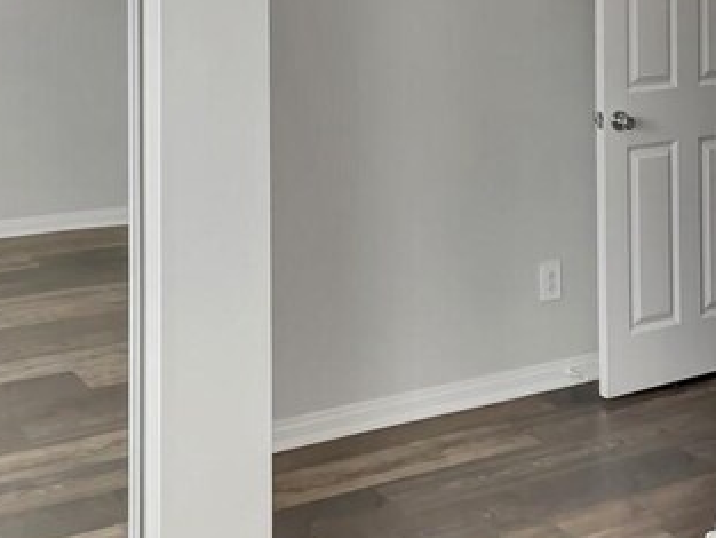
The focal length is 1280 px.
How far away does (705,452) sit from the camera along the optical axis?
3.78 meters

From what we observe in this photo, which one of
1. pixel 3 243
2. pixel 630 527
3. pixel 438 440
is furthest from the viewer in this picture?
pixel 438 440

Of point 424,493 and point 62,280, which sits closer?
point 62,280

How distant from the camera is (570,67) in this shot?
4.23 metres

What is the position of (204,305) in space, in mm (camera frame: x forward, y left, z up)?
(2818, 337, -79)

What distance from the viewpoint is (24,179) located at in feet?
8.79

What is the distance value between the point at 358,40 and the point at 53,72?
1.28 metres

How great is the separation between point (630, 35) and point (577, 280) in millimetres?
854

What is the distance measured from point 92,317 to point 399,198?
1357 mm

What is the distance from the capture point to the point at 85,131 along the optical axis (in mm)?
2725

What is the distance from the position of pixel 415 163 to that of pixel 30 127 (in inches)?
60.5

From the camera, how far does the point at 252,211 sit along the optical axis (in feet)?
9.36

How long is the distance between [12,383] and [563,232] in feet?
6.99

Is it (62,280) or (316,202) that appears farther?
(316,202)

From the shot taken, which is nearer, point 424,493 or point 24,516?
point 24,516

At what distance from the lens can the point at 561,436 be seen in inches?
155

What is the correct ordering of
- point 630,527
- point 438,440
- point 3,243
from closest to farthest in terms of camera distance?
point 3,243
point 630,527
point 438,440

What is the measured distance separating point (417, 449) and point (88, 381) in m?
1.29

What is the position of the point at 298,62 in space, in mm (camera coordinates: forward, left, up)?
(3676, 173, 599)

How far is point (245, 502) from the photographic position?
2941mm

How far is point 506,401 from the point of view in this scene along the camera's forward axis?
13.9 ft

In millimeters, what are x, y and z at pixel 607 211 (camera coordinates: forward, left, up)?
(4114, -803, 185)

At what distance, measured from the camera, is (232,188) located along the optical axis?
281 cm
